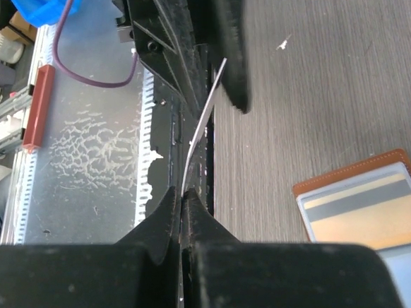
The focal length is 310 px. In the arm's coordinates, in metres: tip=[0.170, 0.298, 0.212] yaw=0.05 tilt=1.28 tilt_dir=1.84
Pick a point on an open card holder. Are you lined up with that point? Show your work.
Open card holder: pixel (343, 174)
Where the gripper would land if it went straight down: (302, 229)
Offset right in the image ≈ 0.047 m
Offset up in the image ≈ 0.047 m
Image right, in the arm's axes = (cos(yaw), sin(yaw)) = (cos(0.05), sin(0.05)) = (0.999, 0.050)
Image up, in the arm's axes = (-sin(yaw), cos(yaw)) = (-0.050, 0.999)
Move = offset right × image right + offset up × image up = 0.047 × (0.999, 0.050) + 0.047 × (-0.050, 0.999) = (0.045, 0.049) m
Target = tip + move = (0.170, 0.298) + (0.045, 0.049) = (0.215, 0.347) m
Length of the move = √(0.045² + 0.049²) = 0.067 m
Lined up (within 0.02 m)? 0.067 ≥ 0.02, so no
